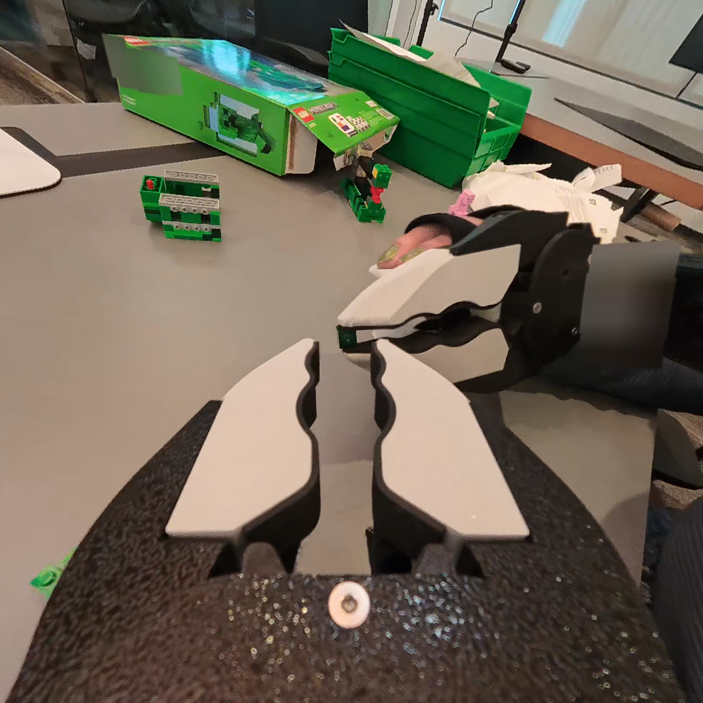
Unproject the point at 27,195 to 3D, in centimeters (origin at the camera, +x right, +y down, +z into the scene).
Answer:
(-29.2, -14.0, 31.0)

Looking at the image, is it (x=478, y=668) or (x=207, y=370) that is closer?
(x=478, y=668)

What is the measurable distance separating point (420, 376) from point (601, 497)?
0.21m

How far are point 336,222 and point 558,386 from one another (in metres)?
0.29

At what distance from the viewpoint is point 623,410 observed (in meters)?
0.29

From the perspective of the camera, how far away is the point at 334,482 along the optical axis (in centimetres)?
19.3

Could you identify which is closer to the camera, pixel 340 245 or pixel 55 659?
pixel 55 659

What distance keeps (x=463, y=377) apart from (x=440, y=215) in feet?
0.28

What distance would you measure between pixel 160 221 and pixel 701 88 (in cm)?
419.9

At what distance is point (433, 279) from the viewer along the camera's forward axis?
14.7cm

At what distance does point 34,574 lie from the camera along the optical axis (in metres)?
0.14

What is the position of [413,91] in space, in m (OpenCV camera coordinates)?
(0.091, -0.378, 0.521)

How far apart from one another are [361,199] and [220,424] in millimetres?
399

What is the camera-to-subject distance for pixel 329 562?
165 mm

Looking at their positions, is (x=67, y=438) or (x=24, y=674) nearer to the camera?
(x=24, y=674)

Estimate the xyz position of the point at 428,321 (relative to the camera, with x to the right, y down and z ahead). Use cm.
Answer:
(4.1, -1.5, 18.2)

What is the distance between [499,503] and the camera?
6.7 cm

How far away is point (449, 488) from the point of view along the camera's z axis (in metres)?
0.07

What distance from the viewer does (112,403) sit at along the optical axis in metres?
0.20

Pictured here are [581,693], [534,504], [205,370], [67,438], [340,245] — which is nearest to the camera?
[581,693]

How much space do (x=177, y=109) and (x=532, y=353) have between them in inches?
20.57

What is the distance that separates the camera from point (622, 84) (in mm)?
2997

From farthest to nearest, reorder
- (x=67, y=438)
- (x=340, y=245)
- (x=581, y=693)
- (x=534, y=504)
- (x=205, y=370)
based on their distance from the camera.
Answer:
(x=340, y=245)
(x=205, y=370)
(x=67, y=438)
(x=534, y=504)
(x=581, y=693)
